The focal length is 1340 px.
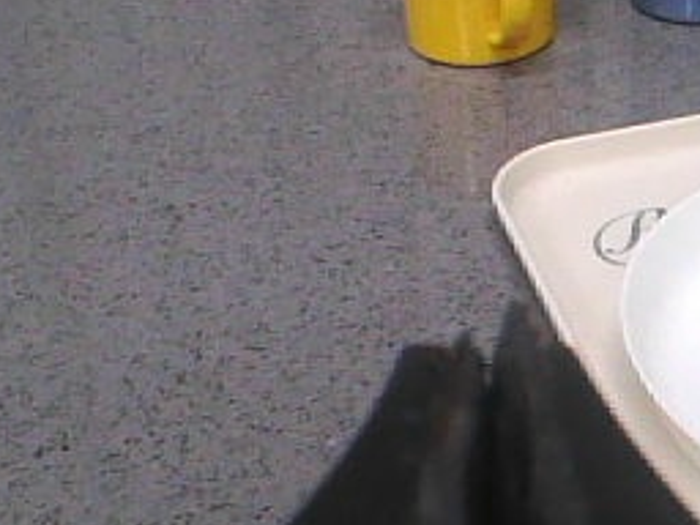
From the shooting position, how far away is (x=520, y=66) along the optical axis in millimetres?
576

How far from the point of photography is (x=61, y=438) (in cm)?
39.6

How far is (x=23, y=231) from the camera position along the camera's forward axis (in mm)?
500

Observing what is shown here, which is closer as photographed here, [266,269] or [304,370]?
[304,370]

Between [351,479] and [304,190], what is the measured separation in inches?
16.12

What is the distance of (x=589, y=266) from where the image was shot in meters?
0.435

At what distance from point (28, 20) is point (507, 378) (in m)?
0.606

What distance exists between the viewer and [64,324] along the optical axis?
44.5 centimetres

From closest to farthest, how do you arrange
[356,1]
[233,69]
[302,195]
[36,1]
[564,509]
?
[564,509], [302,195], [233,69], [356,1], [36,1]

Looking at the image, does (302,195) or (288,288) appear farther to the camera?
(302,195)

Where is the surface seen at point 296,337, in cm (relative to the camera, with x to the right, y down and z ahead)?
(-1.6, 2.3, 42.4)

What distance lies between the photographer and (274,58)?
0.608 metres

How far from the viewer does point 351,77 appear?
58.3 cm

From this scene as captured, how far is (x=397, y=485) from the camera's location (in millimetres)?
94

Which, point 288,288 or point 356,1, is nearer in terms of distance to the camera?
point 288,288

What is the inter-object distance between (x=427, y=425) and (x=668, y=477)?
260 mm

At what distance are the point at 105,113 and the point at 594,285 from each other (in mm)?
247

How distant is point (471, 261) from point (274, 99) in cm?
15.8

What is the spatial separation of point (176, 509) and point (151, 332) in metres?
0.083

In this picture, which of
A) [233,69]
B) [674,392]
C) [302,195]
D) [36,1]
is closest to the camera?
[674,392]

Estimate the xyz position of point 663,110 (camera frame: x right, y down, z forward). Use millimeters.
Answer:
(126, -61, 529)

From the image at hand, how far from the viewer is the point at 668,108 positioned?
1.740ft

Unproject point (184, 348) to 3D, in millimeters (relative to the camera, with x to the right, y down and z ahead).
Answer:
(-50, 26, 426)
